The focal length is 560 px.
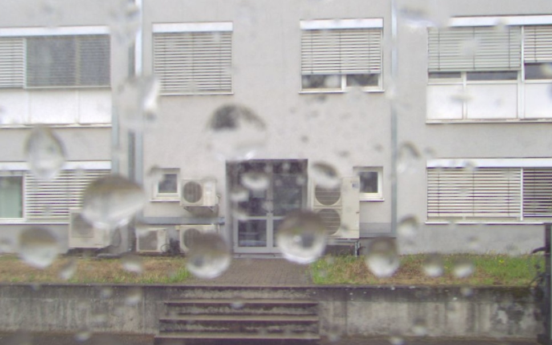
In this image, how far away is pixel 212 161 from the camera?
1302 cm

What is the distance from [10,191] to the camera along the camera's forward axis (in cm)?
1357

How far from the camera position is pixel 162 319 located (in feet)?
22.3

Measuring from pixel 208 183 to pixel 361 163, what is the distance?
3.51m

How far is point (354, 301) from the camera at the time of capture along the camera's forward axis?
7.28 m

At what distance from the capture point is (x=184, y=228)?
12.4 metres

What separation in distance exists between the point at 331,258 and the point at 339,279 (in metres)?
3.84

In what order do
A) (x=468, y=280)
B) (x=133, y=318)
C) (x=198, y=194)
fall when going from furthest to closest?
(x=198, y=194)
(x=468, y=280)
(x=133, y=318)

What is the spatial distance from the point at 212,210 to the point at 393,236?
417 centimetres

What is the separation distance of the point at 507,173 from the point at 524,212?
939mm

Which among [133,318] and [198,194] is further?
[198,194]

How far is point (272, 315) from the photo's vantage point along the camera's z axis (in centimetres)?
699

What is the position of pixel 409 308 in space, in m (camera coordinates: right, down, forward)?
(1.75, 1.71, 7.26)

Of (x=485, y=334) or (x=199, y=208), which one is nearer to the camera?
(x=485, y=334)

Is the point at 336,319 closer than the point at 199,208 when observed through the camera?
Yes

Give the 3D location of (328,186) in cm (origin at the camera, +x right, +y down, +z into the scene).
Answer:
(115, 31, 1235)

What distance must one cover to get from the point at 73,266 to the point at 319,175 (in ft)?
18.9

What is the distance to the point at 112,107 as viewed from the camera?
13.4 m

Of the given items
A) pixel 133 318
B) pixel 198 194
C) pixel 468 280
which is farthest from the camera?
pixel 198 194

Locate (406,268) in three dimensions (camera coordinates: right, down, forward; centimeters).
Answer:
(231, 164, 987)

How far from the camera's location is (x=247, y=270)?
372 inches

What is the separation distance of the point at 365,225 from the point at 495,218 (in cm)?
296

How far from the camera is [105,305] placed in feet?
24.3
